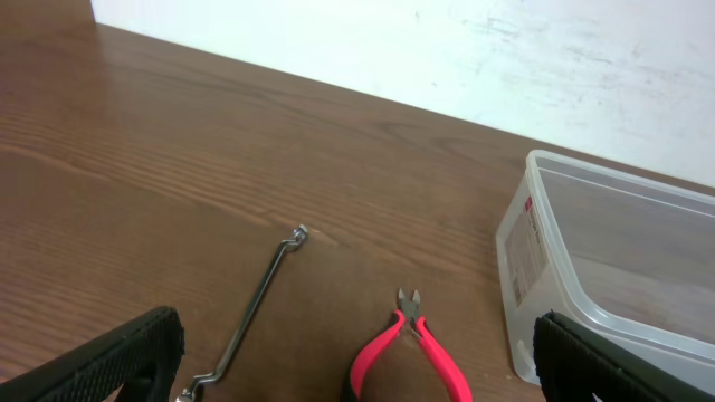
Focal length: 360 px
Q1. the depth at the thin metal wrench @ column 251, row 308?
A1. About 26.6 cm

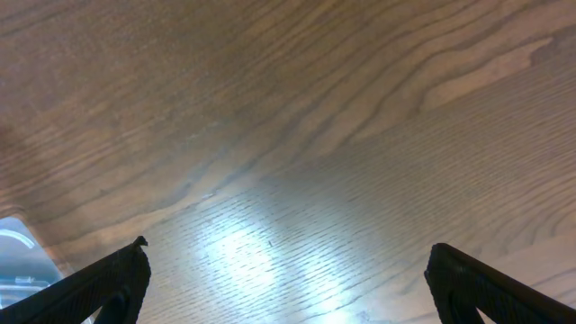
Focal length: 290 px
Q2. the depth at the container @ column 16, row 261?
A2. About 27.8 cm

